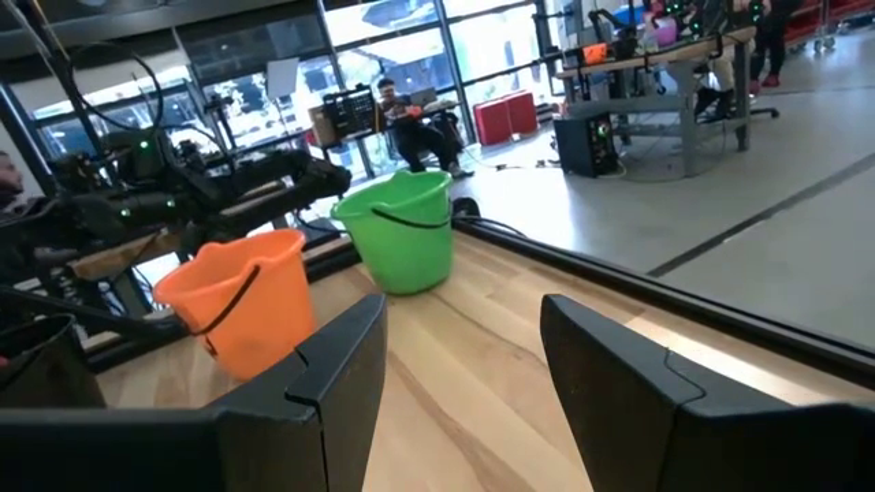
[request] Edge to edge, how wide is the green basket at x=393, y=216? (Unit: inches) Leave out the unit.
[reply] 5.0
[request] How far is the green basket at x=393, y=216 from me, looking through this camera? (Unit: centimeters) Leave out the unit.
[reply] 52.1
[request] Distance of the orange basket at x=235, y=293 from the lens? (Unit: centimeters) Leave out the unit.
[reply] 43.2
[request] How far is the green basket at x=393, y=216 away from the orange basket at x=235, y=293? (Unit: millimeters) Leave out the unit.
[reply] 188
